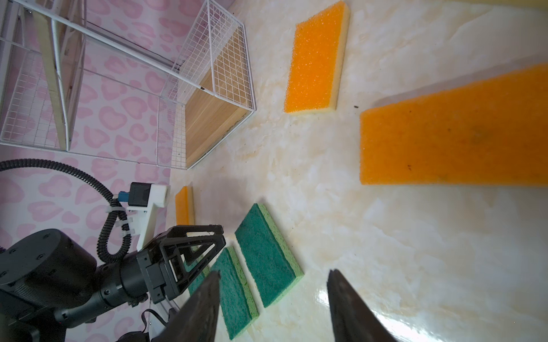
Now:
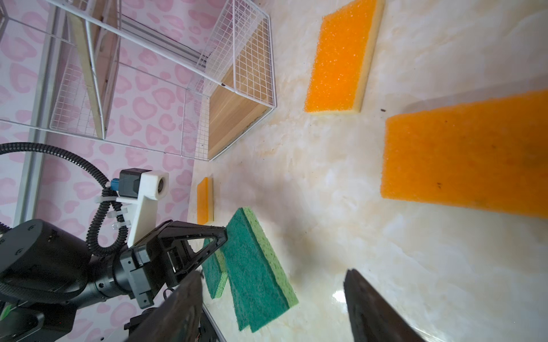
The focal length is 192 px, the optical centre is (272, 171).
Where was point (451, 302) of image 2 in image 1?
[428, 271]
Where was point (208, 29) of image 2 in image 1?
[181, 37]
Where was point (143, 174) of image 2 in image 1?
moved
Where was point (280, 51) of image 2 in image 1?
[256, 57]
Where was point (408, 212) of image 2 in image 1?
[385, 195]
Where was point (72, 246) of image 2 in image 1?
moved
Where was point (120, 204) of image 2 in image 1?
moved
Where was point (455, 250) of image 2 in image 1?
[427, 224]
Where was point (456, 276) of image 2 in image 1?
[430, 246]
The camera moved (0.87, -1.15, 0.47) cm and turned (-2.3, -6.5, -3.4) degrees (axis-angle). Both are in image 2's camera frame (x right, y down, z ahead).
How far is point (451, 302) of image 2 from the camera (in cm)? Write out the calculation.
Match in image 1: (428, 271)
Lens distortion: small, but non-square pixels can throw off triangulation
Depth by eye ≈ 14.0 cm
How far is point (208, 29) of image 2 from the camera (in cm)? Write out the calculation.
Match in image 1: (181, 37)
Lens distortion: small, but non-square pixels can throw off triangulation
Depth by eye ≈ 61.8 cm
